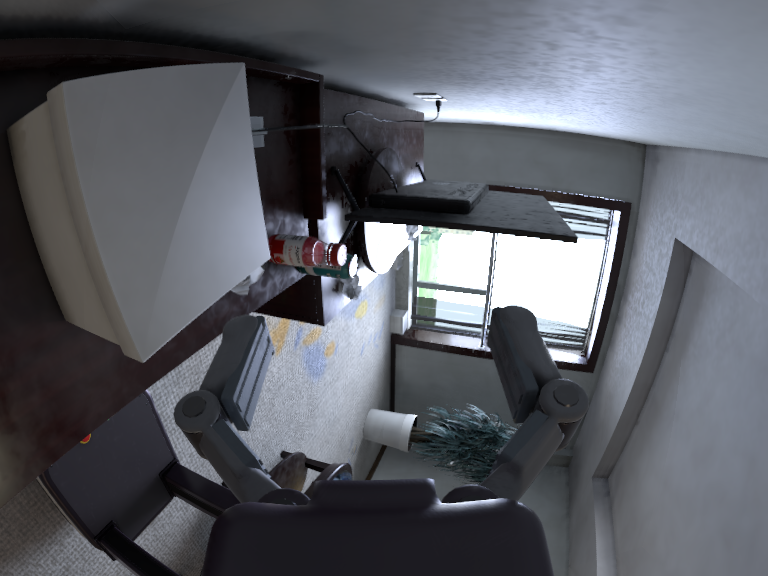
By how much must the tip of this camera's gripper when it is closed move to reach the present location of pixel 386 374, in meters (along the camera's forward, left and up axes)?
(4.615, -0.033, -1.077)

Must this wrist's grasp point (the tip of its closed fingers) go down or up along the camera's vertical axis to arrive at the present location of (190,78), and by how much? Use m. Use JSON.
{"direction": "up", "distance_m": 0.197}

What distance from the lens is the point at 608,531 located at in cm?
267.8

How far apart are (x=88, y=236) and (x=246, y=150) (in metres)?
0.20

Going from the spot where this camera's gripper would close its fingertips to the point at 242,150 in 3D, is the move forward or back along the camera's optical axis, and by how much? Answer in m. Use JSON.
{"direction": "forward", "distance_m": 0.242}

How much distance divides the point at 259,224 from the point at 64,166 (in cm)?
23.4

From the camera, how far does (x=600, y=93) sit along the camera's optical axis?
794 millimetres

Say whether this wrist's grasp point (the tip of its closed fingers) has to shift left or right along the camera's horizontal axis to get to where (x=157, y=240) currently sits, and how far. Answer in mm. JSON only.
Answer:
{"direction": "left", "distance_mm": 186}

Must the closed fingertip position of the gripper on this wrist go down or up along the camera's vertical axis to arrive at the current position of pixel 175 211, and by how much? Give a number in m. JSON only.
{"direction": "up", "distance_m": 0.079}

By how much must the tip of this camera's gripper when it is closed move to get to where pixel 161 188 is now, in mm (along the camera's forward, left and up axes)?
(152, 182, 95)

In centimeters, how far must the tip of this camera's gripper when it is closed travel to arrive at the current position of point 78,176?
23.8

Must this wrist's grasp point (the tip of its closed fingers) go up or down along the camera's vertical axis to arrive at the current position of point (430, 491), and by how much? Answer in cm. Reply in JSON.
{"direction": "down", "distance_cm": 2.2}

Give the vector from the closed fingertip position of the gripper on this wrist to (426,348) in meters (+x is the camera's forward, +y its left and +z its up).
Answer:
(4.443, -0.515, -0.718)

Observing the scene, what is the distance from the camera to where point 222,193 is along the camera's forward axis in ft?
1.14

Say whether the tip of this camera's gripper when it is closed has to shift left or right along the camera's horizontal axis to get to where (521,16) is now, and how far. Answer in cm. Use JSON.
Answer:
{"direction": "right", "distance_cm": 16.4}

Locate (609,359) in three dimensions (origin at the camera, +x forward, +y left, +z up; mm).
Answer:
(3703, -2514, -797)

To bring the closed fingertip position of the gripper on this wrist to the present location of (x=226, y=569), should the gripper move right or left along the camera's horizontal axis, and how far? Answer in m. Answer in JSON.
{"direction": "left", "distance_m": 0.022}

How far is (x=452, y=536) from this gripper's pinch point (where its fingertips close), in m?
0.08

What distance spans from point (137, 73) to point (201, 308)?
221mm

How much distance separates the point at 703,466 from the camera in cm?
163.5
